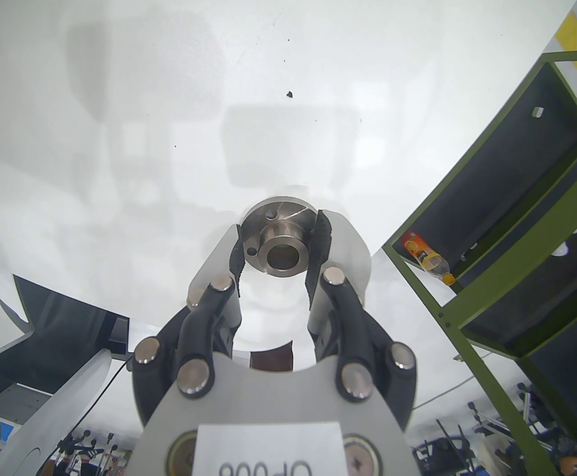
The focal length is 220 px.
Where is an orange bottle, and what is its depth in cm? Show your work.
Location: (425, 256)
Opposite edges: (403, 235), (453, 282)
Apparent span = √((453 - 403)² + (282 - 235)²) = 69 px
Actual span ≈ 20.8 cm
Distance from the camera = focal length × actual span / apparent span = 220 × 20.8 / 69 = 66.3 cm
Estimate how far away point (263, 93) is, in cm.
10.2
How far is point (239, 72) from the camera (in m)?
0.10
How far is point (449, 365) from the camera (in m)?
1.37
